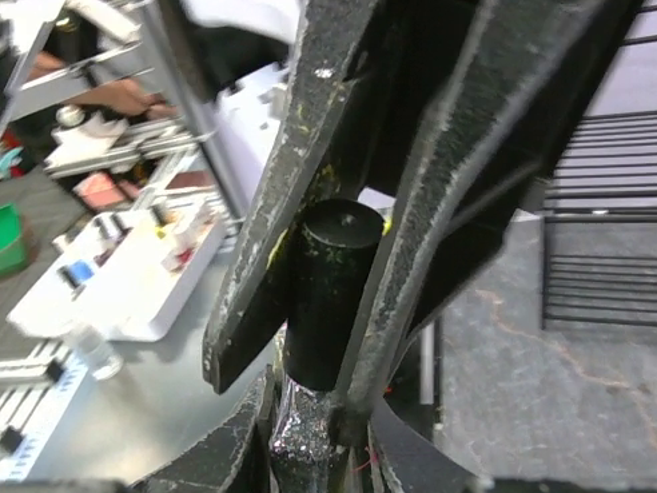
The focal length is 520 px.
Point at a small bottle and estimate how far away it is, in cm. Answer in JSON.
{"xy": [80, 336], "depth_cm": 64.7}
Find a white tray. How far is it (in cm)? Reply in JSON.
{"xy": [134, 299], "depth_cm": 74.4}
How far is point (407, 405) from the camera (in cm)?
53.6
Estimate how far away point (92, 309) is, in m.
0.750
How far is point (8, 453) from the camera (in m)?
0.628
